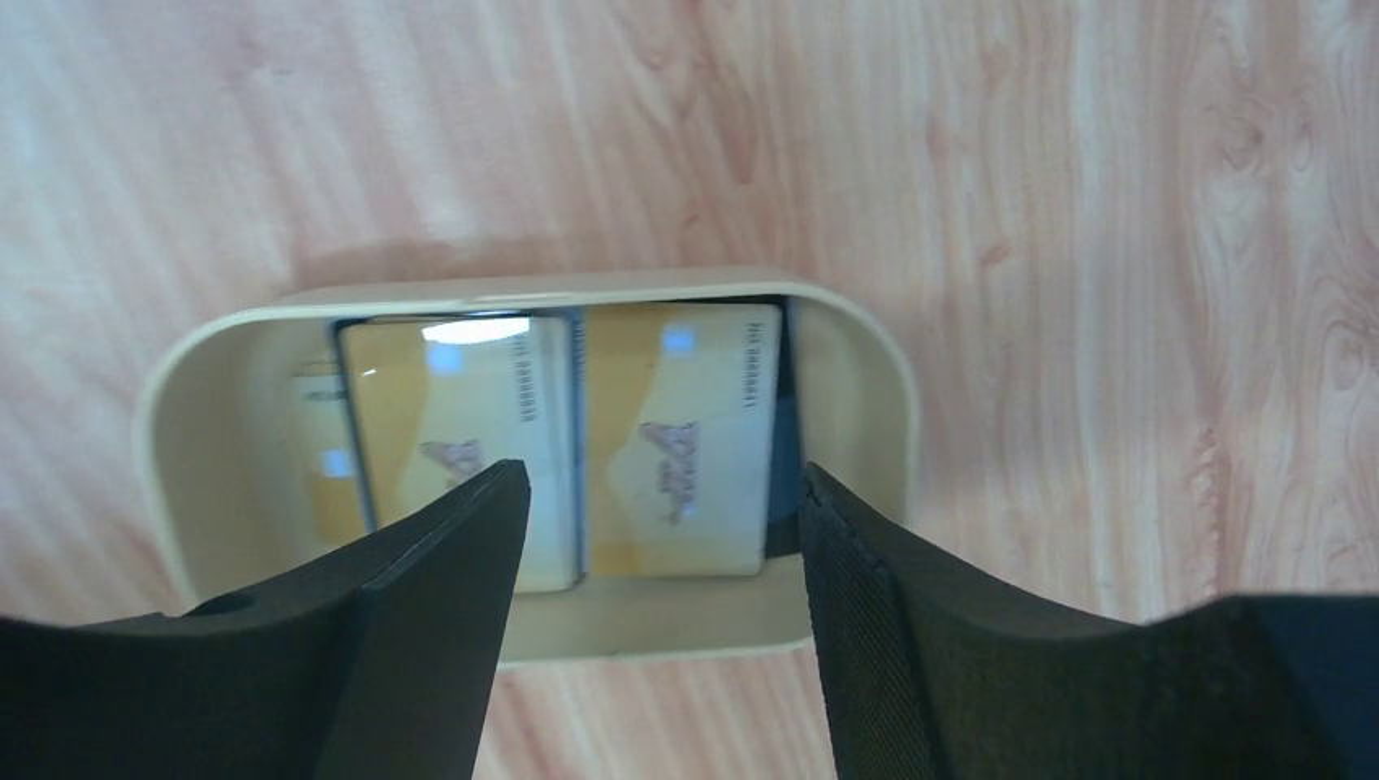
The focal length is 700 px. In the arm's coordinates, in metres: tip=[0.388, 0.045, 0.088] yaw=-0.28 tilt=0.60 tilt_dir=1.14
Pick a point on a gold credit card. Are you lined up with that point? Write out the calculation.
Gold credit card: pixel (677, 356)
Going straight down, the gripper lands at: (645, 406)
Gap right in the picture ~ 0.009 m
Gap up in the picture ~ 0.014 m
Picture right, in the arm's axes = (cos(yaw), sin(yaw)) = (cos(-0.28), sin(-0.28)) = (0.961, -0.276)
Picture up, in the arm's axes = (-sin(yaw), cos(yaw)) = (0.276, 0.961)
Move = gap right * picture right + gap up * picture up = 0.009 * (0.961, -0.276) + 0.014 * (0.276, 0.961) = (0.013, 0.011) m
Goal = tip + move = (0.388, 0.045) + (0.013, 0.011) = (0.401, 0.056) m
Distance to move = sqrt(0.013**2 + 0.011**2) = 0.017 m
Lined up (within 0.02 m)? 0.017 < 0.02, so yes
